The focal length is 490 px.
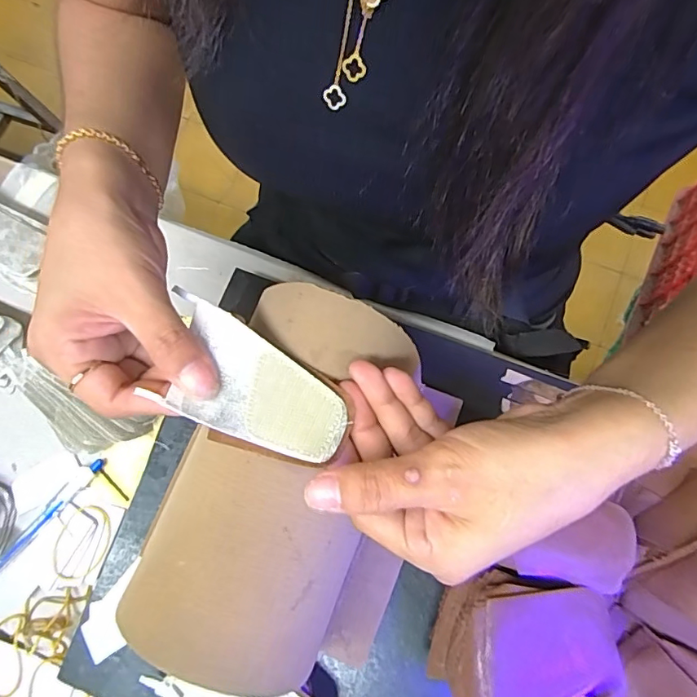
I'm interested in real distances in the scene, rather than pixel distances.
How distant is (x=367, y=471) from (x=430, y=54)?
161 mm

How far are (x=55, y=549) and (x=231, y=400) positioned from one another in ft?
0.765

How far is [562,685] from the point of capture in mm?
265

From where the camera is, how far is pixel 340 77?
20.0 cm

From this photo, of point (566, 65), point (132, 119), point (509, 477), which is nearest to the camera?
point (566, 65)

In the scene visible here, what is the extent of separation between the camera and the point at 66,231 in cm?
21.6

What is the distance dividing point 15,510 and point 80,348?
0.228 meters

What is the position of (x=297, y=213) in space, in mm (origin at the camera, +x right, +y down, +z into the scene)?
(-41, -108, 392)

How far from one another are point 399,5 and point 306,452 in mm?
178

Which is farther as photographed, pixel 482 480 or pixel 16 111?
pixel 16 111

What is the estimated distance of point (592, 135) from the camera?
0.181m

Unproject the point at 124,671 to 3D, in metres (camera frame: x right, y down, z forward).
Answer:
(-0.145, 0.208, 0.316)

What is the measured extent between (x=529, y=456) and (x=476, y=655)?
0.492ft

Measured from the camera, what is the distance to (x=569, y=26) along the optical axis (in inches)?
5.78

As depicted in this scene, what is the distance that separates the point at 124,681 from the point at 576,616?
280mm

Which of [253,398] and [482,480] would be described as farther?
[253,398]

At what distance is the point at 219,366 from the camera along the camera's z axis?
22.8 cm

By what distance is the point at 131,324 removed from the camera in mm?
214

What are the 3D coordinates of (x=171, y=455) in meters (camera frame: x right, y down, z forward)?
(-0.127, 0.077, 0.352)

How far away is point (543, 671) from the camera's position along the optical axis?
0.267 metres

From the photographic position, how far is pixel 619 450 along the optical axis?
0.621ft

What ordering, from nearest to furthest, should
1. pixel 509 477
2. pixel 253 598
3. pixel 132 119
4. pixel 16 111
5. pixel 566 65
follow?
pixel 566 65
pixel 509 477
pixel 253 598
pixel 132 119
pixel 16 111

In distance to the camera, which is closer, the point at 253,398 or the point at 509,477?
the point at 509,477
